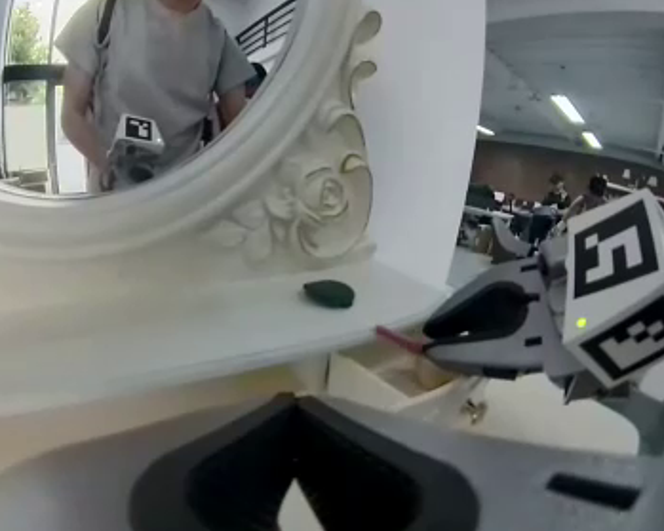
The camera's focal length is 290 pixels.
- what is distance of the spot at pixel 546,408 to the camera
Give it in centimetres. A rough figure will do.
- 30 cm.
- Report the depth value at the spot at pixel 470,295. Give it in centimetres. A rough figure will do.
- 24 cm.
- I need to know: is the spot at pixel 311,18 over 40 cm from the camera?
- No.
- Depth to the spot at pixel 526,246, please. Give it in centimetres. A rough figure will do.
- 180 cm.
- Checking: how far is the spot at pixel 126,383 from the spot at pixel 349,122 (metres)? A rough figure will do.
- 0.33 m.
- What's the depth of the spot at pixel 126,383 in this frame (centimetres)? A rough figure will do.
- 15 cm.
